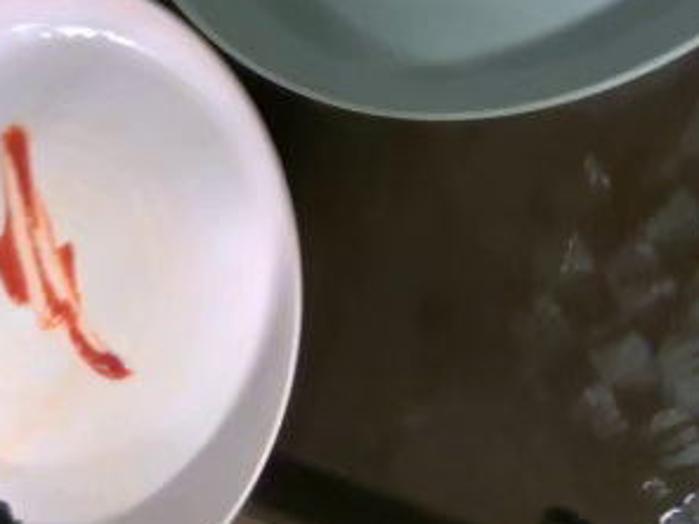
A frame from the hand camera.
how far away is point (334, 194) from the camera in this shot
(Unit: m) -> roughly 0.211 m
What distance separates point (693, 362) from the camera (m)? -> roughly 0.187 m
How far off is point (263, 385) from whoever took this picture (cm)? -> roughly 20.7 cm
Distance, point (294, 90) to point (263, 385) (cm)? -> roughly 7.9 cm
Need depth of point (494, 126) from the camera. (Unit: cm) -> roughly 19.7 cm
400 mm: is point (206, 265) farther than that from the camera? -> no
